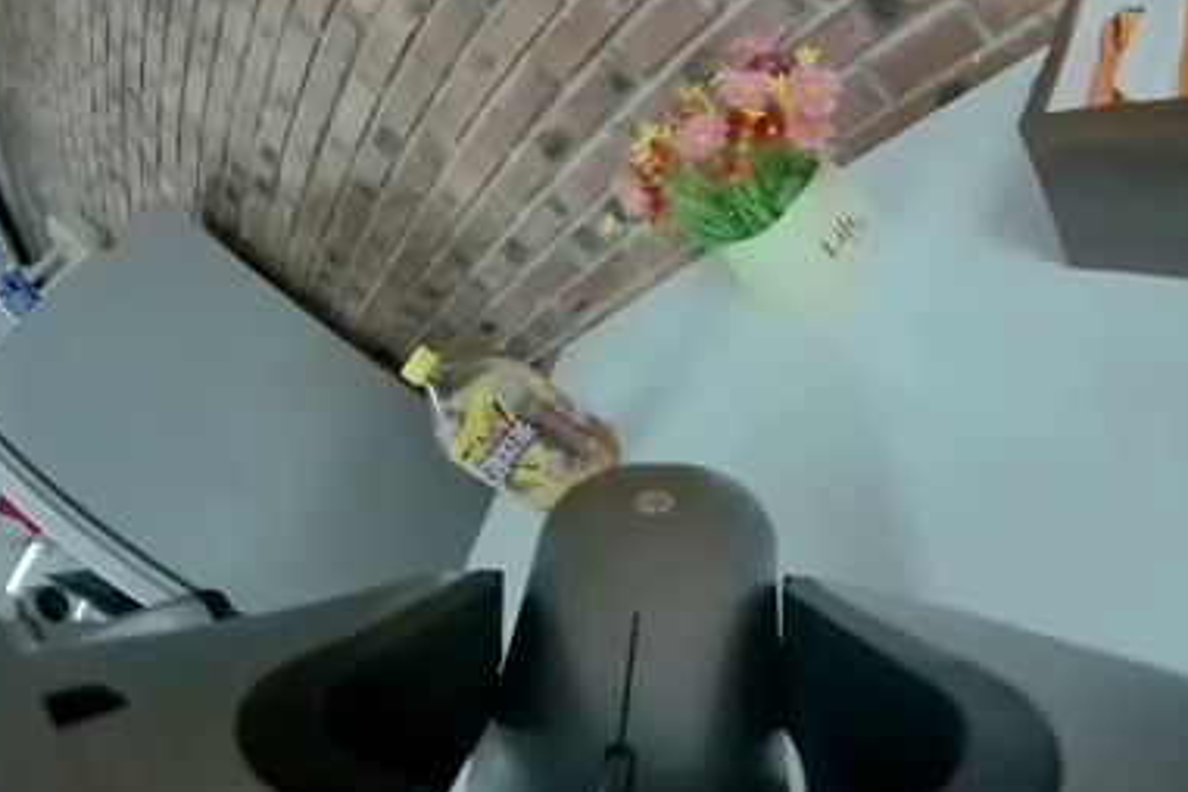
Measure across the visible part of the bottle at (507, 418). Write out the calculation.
True span ≈ 10.8 cm
Edge pixels: (465, 472), (542, 374)
Span in the image = √((542 − 465)² + (472 − 374)²) = 125 px
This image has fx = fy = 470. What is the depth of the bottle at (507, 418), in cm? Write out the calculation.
Distance from the camera = focal length × true span / span in the image = 470 × 10.8 / 125 = 40.6 cm
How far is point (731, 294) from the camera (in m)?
0.482
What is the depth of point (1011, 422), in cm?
19.5
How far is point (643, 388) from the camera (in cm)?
49.7
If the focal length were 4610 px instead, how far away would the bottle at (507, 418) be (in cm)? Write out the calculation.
Distance from the camera = focal length × true span / span in the image = 4610 × 10.8 / 125 = 398.3 cm
